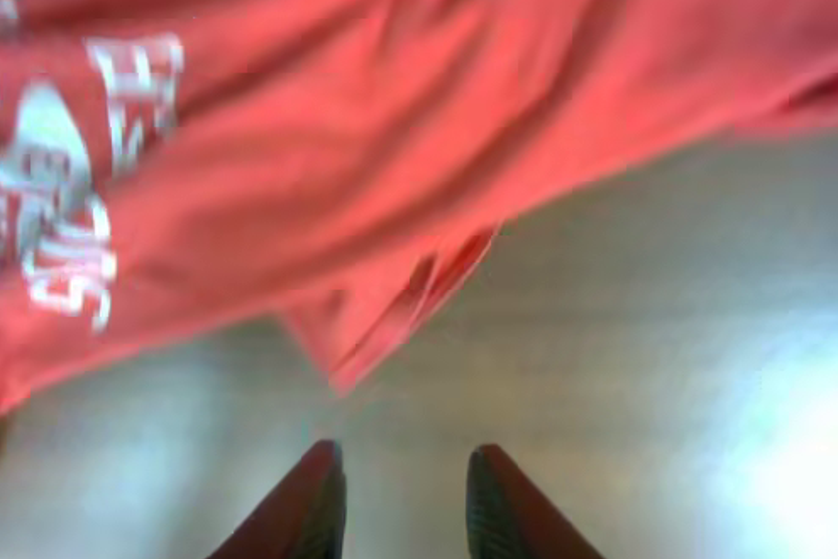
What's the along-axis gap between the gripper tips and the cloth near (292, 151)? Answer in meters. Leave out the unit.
0.223
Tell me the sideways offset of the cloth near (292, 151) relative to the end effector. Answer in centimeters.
left 6.2
